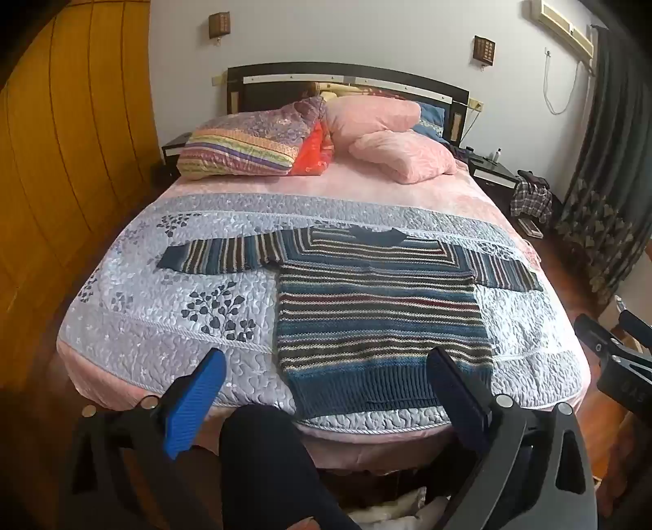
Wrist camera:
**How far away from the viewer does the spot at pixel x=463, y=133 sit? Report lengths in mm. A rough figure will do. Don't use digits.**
one thousand six hundred thirty-four millimetres

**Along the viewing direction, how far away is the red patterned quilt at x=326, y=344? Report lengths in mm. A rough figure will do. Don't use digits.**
not found

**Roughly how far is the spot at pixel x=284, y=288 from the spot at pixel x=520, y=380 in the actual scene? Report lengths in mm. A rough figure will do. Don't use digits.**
six hundred eighteen millimetres

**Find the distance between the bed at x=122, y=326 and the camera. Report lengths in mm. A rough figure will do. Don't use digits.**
four hundred sixty-six millimetres

